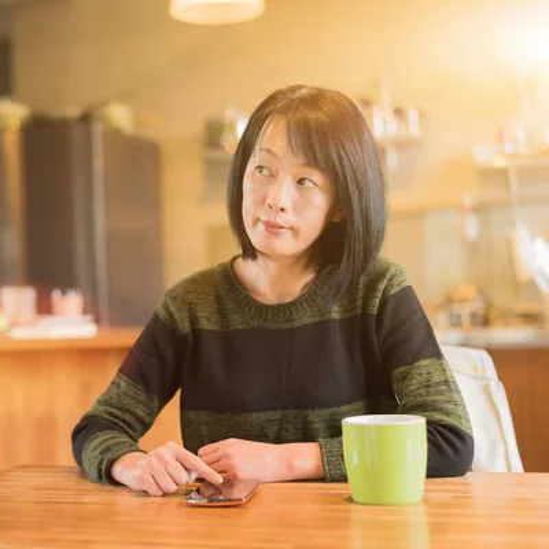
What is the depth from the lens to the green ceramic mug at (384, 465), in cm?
110.4
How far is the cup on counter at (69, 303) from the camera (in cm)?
420.7
